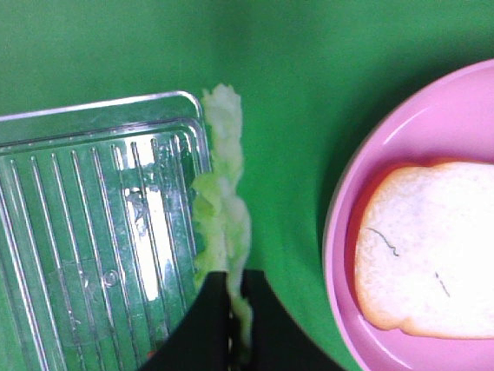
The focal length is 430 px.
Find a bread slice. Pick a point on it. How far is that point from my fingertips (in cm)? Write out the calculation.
Where the fingertips would meet: pixel (231, 302), depth: about 12.1 cm
Bread slice: pixel (433, 249), depth: about 23.9 cm
Ahead = object depth - fingertip depth = 23.9 - 12.1 = 11.8 cm
Right of the fingertips: about 11.2 cm
Down from the fingertips: about 0.2 cm
Straight-line distance = sqrt(ahead^2 + right^2 + down^2) = sqrt(11.8^2 + 11.2^2 + 0.2^2) = 16.3 cm
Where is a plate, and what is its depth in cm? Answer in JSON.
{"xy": [457, 117], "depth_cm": 24.4}
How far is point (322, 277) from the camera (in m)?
0.262
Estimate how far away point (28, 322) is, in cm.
25.2
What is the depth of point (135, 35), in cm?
22.7
